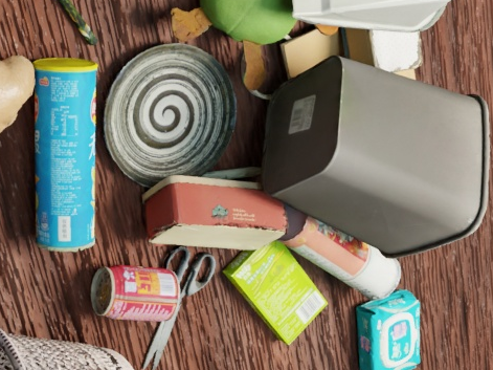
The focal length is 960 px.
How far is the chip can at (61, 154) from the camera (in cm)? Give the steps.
Edge pixels: (65, 58), (65, 251)
True span across the view ~ 21.8 cm
Span in pixels = 251 - 58 = 193 px
Depth = focal length * true span / span in pixels = 960 * 21.8 / 193 = 108.4 cm
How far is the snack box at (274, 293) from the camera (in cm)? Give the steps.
Edge pixels: (243, 251), (308, 326)
True span across the view ~ 13.6 cm
Span in pixels = sqrt((308 - 243)**2 + (326 - 251)**2) = 99 px
Depth = focal length * true span / span in pixels = 960 * 13.6 / 99 = 131.9 cm
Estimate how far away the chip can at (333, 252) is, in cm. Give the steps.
Edge pixels: (283, 210), (401, 275)
True span across the view ~ 18.4 cm
Span in pixels = sqrt((401 - 283)**2 + (275 - 210)**2) = 135 px
Depth = focal length * true span / span in pixels = 960 * 18.4 / 135 = 130.8 cm
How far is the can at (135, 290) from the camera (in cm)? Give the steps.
Edge pixels: (90, 291), (179, 297)
True span across the view ~ 11.1 cm
Span in pixels = sqrt((179 - 90)**2 + (297 - 291)**2) = 89 px
Depth = focal length * true span / span in pixels = 960 * 11.1 / 89 = 119.7 cm
